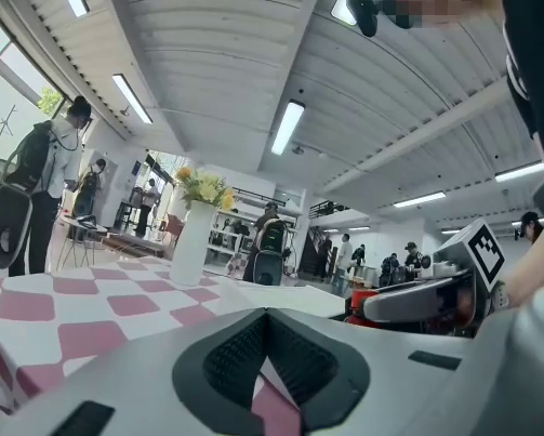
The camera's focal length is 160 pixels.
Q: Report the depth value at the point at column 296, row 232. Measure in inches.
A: It's roughly 153.7 inches from the lens.
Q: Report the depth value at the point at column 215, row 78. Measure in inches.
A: It's roughly 70.9 inches from the lens.
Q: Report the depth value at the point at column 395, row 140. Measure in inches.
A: It's roughly 81.9 inches from the lens.
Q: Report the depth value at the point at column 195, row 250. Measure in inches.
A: It's roughly 16.8 inches from the lens.
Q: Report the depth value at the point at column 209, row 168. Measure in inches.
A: It's roughly 158.1 inches from the lens.
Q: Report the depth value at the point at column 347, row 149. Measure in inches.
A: It's roughly 107.1 inches from the lens.
